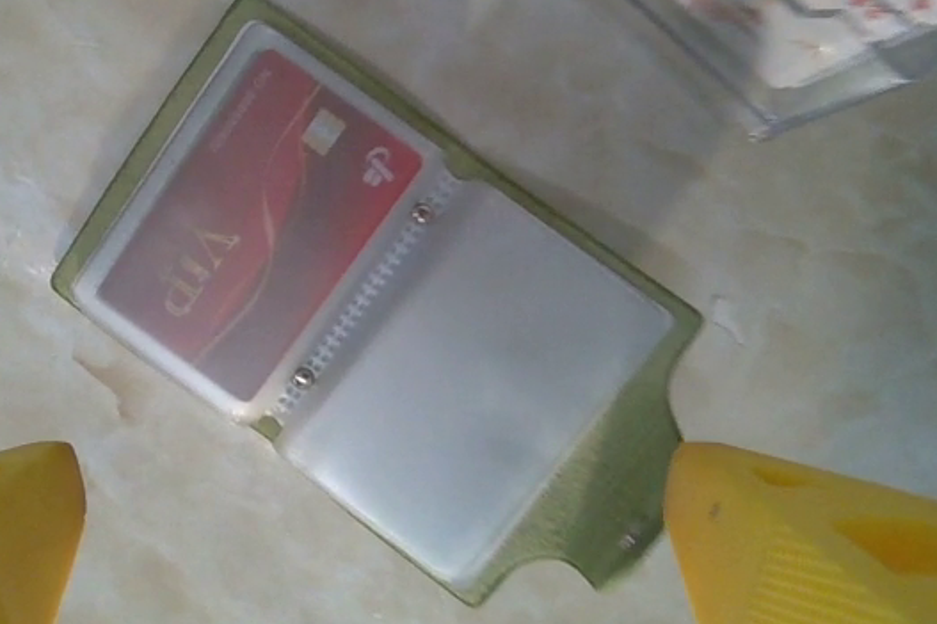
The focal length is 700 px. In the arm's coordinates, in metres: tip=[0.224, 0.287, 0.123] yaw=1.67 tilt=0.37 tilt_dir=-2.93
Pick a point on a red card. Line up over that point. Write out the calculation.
Red card: at (256, 235)
Going straight down, the gripper lands at: (389, 313)
Gap right in the image ≈ -0.037 m
Gap up in the image ≈ 0.022 m
Image right, in the arm's axes = (cos(yaw), sin(yaw)) = (cos(1.67), sin(1.67)) = (-0.099, 0.995)
Image up, in the arm's axes = (-sin(yaw), cos(yaw)) = (-0.995, -0.099)
Move = gap right × image right + gap up × image up = -0.037 × (-0.099, 0.995) + 0.022 × (-0.995, -0.099) = (-0.018, -0.039) m
New position = tip + move = (0.224, 0.287) + (-0.018, -0.039) = (0.206, 0.248) m
Distance to move = √((-0.018)² + (-0.039)²) = 0.043 m
Lined up already (within 0.02 m)? 0.043 ≥ 0.02, so no
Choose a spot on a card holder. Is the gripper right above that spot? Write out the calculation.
Card holder: at (514, 368)
Going straight down, the gripper lands at: (389, 313)
Gap right in the image ≈ 0.034 m
Gap up in the image ≈ -0.014 m
Image right, in the arm's axes = (cos(yaw), sin(yaw)) = (cos(1.67), sin(1.67)) = (-0.099, 0.995)
Image up, in the arm's axes = (-sin(yaw), cos(yaw)) = (-0.995, -0.099)
Move = gap right × image right + gap up × image up = 0.034 × (-0.099, 0.995) + (-0.014) × (-0.995, -0.099) = (0.011, 0.035) m
New position = tip + move = (0.224, 0.287) + (0.011, 0.035) = (0.235, 0.322) m
Distance to move = √(0.011² + 0.035²) = 0.037 m
Lined up (within 0.02 m)? 0.037 ≥ 0.02, so no
